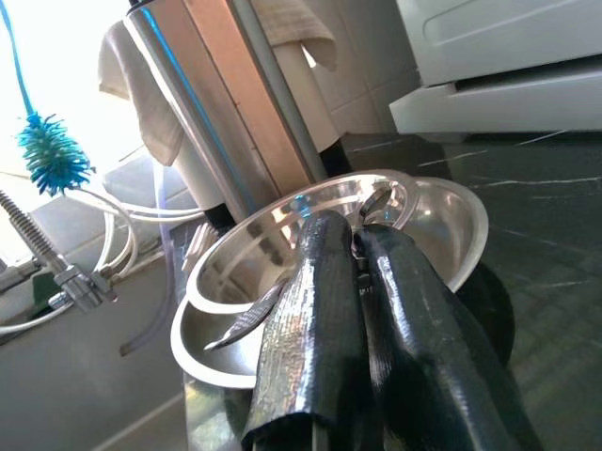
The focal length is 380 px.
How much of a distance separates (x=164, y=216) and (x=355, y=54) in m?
0.41

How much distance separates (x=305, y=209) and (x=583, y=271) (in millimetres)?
179

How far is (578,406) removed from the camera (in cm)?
12.9

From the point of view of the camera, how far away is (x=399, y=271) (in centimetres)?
7.0

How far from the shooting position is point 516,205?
0.817 ft

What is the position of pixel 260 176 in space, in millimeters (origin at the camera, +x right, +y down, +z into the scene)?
(-42, -43, 374)

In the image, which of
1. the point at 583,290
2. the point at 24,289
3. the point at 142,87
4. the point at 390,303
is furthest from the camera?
the point at 24,289

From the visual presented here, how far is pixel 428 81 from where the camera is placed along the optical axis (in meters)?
0.50

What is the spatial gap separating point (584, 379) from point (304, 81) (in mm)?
425

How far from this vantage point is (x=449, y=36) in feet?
1.41

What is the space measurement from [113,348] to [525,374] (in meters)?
0.55

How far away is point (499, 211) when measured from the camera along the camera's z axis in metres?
0.25

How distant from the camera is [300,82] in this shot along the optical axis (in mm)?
472

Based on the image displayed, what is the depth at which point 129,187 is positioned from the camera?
1.854 feet

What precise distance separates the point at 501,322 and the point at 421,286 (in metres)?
0.13

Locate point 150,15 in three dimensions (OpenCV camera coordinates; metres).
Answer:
(-0.131, -0.175, 0.322)

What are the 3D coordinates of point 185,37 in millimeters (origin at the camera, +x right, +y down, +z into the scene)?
(-103, -160, 329)

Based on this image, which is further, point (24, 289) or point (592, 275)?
point (24, 289)

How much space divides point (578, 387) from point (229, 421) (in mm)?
149

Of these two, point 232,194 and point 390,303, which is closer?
point 390,303

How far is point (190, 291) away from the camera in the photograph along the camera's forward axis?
0.22 meters

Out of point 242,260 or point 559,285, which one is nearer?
point 559,285

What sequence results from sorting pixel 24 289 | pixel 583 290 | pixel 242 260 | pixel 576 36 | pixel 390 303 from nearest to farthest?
1. pixel 390 303
2. pixel 583 290
3. pixel 242 260
4. pixel 576 36
5. pixel 24 289
